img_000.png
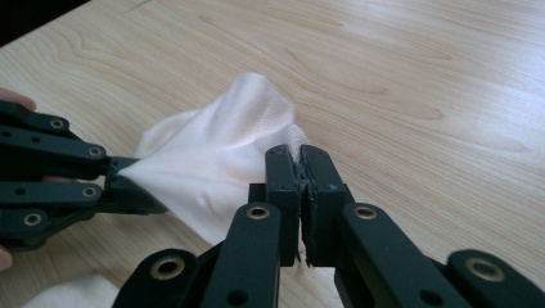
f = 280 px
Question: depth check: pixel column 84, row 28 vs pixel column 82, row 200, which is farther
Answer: pixel column 84, row 28

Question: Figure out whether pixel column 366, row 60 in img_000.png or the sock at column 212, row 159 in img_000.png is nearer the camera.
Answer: sock at column 212, row 159 in img_000.png

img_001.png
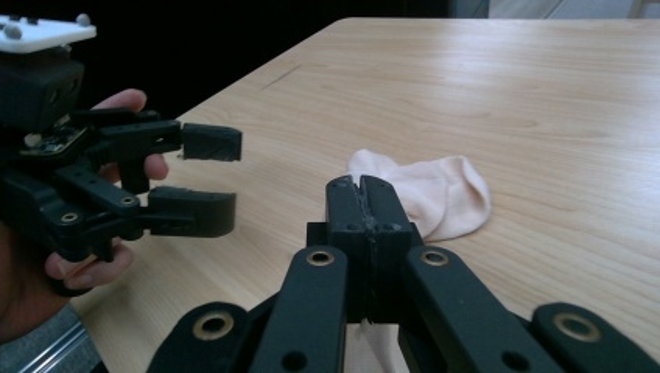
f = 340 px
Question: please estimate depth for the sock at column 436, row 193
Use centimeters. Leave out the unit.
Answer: 24.0

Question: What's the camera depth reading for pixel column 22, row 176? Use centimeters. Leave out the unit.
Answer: 15.7

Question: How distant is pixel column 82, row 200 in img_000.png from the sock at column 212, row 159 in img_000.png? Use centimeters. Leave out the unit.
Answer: 6.4

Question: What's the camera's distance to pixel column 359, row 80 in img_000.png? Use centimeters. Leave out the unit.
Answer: 21.9

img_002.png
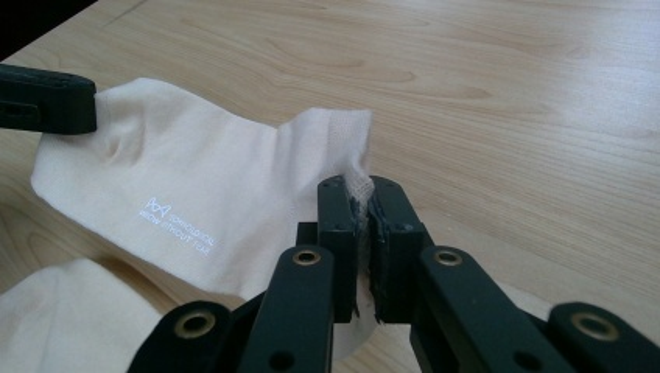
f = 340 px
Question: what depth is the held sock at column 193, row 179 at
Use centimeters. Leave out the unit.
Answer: 15.2

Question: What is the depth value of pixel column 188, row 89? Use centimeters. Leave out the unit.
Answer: 27.2

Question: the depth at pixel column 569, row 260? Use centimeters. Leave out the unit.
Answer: 14.7

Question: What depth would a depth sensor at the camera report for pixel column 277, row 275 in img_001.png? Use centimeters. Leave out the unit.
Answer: 23.8

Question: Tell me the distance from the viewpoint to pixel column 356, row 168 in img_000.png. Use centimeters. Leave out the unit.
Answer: 17.5

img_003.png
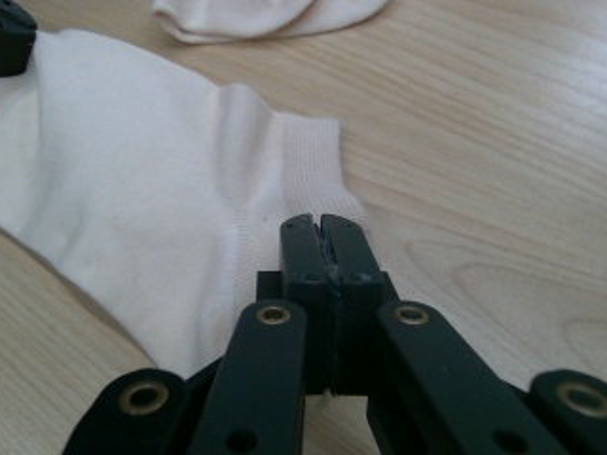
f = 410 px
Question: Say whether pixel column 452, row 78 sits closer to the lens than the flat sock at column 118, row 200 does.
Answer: no

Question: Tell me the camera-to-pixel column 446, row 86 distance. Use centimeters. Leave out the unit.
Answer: 15.2

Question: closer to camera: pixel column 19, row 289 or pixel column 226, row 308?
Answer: pixel column 226, row 308

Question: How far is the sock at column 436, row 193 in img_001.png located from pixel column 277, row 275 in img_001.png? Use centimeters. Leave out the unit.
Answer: 12.6

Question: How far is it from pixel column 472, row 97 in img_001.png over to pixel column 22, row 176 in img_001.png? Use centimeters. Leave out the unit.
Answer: 36.1

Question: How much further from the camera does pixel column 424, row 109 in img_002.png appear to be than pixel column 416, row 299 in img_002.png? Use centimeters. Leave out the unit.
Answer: 13.8

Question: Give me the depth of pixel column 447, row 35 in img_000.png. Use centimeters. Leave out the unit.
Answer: 23.8

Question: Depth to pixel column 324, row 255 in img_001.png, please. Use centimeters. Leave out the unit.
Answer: 7.3

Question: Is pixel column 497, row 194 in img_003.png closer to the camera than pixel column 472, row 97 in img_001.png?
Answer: yes

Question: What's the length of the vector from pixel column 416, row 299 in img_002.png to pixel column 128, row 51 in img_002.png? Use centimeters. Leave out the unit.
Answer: 36.5

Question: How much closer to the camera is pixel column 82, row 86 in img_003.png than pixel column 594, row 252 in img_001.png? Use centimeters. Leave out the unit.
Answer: 6.6

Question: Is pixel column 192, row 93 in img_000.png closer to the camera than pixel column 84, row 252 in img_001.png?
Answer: no

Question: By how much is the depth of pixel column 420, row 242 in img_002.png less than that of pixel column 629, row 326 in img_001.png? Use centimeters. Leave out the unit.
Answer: 9.2

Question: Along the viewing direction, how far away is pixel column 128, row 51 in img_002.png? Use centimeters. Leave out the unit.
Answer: 32.6

